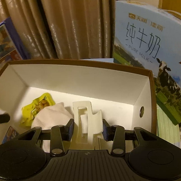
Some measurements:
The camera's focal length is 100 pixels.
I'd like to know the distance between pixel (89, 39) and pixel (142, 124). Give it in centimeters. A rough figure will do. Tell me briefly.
They're about 124 cm apart.
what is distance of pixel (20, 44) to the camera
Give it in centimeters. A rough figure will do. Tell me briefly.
Roughly 27 cm.
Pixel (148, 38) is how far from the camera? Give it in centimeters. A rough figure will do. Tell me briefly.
About 17 cm.
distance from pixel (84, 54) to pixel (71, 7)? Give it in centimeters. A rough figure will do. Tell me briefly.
Roughly 68 cm.
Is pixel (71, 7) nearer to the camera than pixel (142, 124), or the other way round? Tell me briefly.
Pixel (142, 124) is closer.
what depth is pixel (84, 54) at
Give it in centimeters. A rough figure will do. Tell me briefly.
Estimated at 137 cm.
